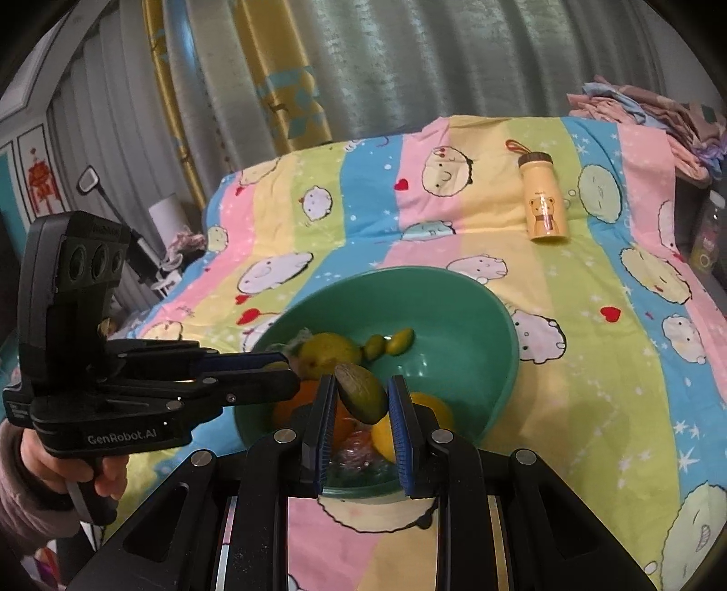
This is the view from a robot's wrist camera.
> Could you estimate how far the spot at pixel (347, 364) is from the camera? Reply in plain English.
The spot at pixel (347, 364) lies at roughly 4.9 in from the camera.
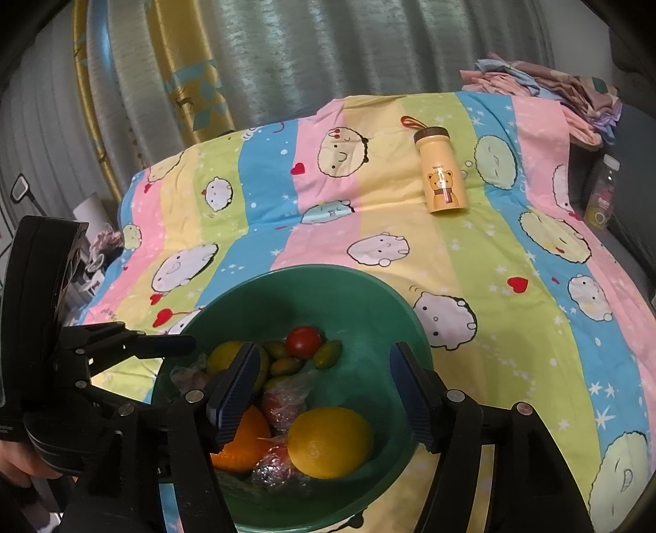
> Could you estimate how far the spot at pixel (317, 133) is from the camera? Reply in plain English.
The spot at pixel (317, 133) lies at roughly 16.3 in from the camera.
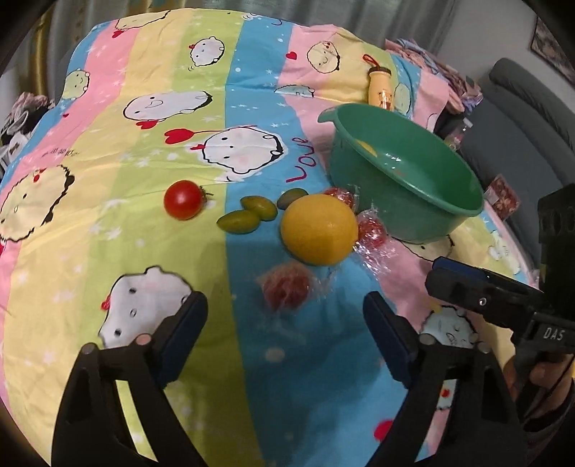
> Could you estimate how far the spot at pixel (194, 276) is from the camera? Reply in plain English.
The spot at pixel (194, 276) lies at roughly 5.7 in from the camera.
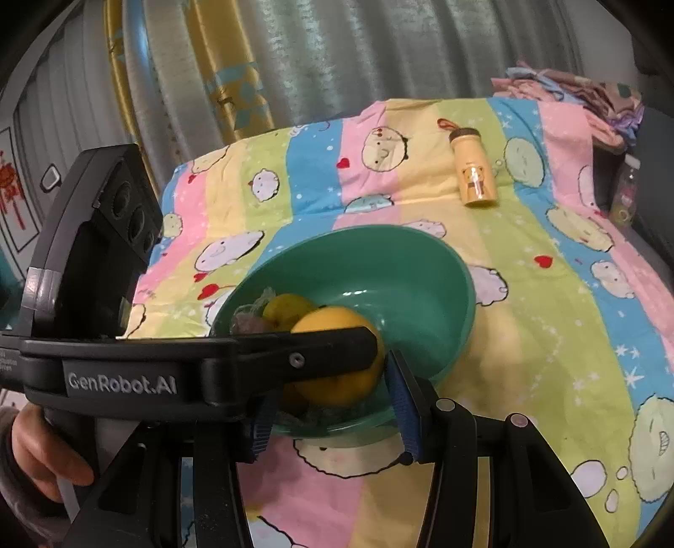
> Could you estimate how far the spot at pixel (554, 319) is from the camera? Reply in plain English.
The spot at pixel (554, 319) lies at roughly 7.5 in from the camera.
